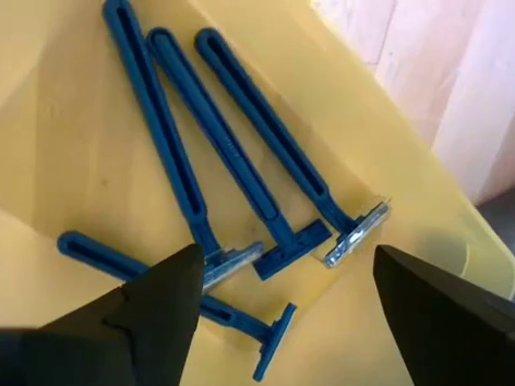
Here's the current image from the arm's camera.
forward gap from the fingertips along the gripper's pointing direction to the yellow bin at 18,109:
37 millimetres
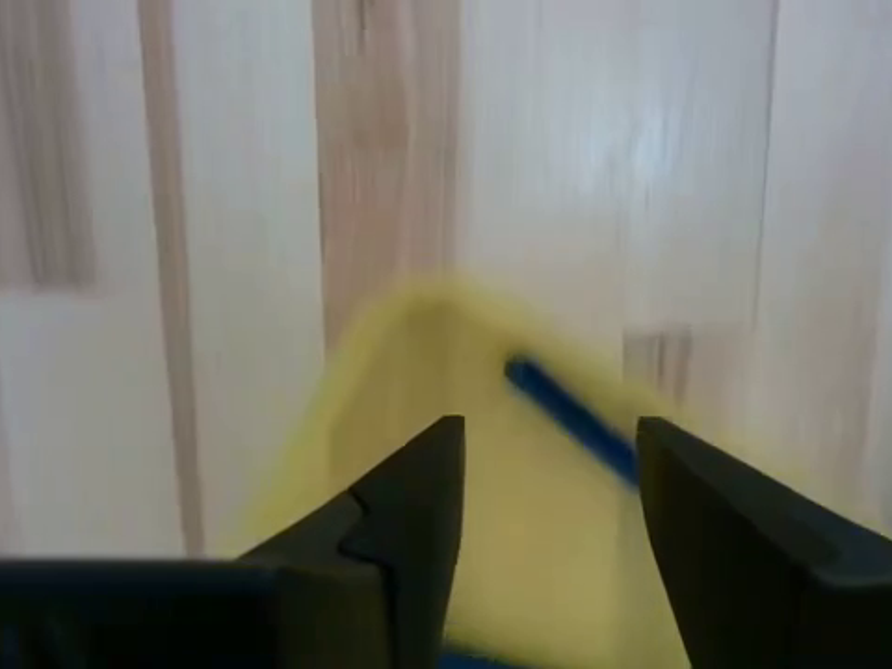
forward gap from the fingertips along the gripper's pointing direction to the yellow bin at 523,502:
65 millimetres
